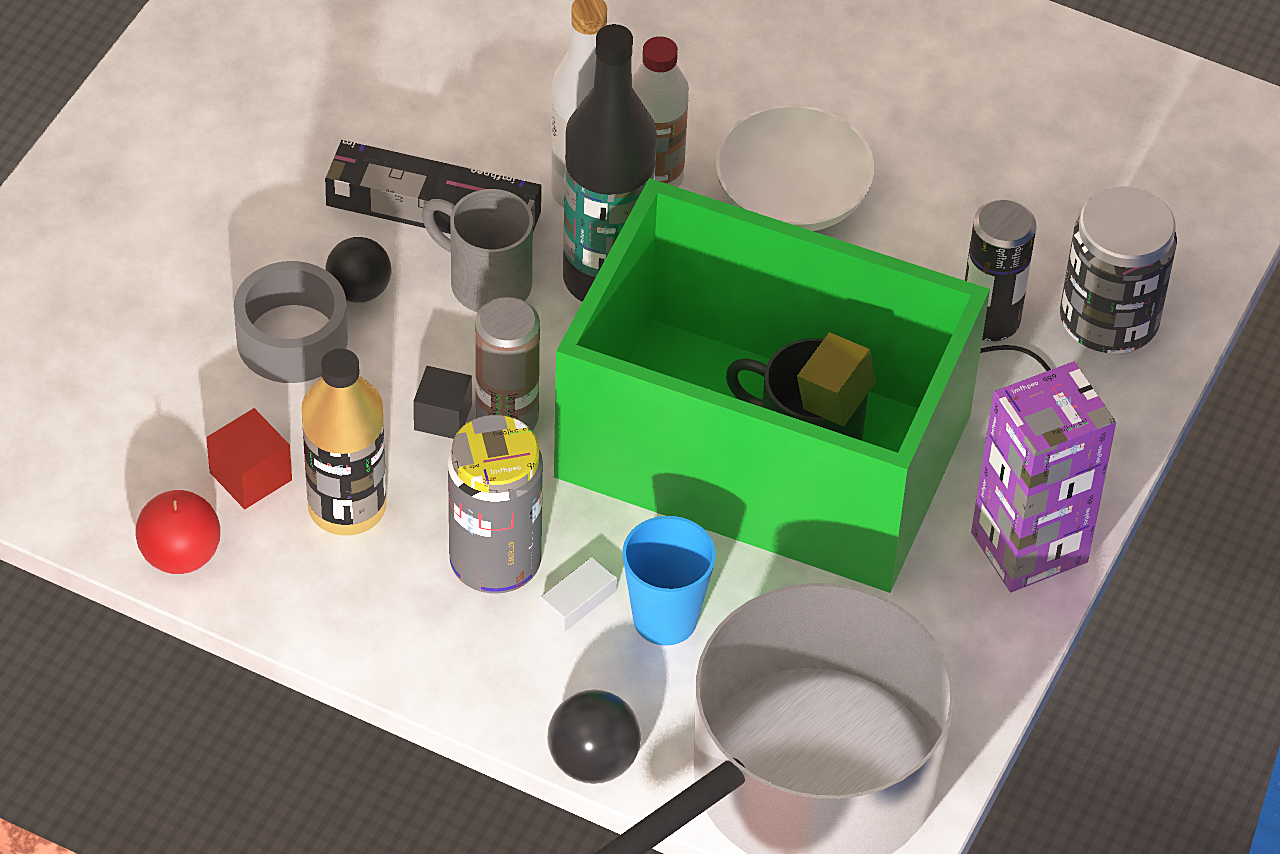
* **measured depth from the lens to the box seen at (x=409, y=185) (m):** 3.50
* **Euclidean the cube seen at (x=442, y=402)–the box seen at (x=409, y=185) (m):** 0.24
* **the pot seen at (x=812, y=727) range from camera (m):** 3.21
